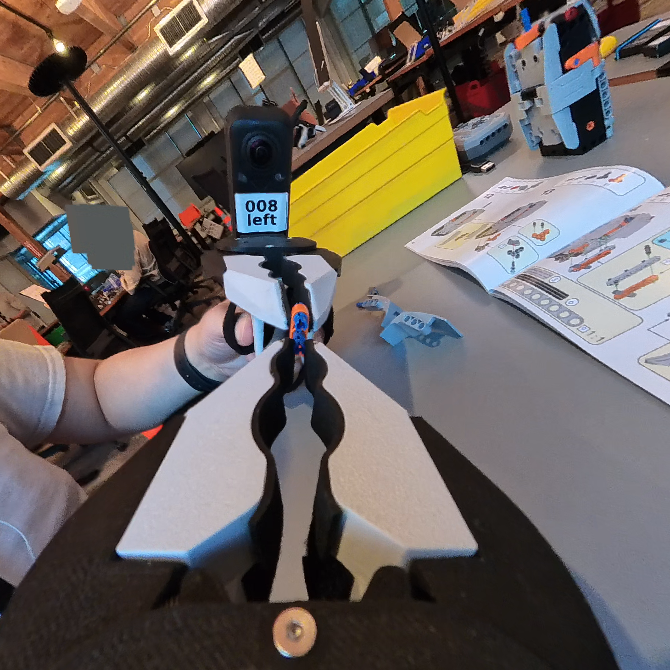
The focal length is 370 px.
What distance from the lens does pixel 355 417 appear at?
0.306 feet

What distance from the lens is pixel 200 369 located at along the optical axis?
0.328 metres

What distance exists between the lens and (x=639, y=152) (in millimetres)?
339

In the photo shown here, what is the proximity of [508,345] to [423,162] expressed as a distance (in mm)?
351

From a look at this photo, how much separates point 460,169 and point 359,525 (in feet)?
1.869

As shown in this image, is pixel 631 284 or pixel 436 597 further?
pixel 631 284

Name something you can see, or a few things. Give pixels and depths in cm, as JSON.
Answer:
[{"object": "small grey sub-assembly", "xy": [414, 325], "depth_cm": 26.5}]

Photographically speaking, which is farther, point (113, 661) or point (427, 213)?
point (427, 213)

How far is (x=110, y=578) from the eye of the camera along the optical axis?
0.053 meters

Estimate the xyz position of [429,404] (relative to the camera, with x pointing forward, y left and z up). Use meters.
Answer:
(0.230, -0.057, -0.044)

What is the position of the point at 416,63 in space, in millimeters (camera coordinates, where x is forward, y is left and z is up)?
(3821, -721, 2467)

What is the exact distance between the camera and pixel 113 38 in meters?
5.194

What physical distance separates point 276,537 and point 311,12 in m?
2.200

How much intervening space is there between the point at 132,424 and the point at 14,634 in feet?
1.309

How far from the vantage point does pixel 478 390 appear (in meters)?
0.219

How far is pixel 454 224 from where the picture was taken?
0.418 meters

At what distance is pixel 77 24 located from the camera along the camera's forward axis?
16.163ft

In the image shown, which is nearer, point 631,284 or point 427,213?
point 631,284
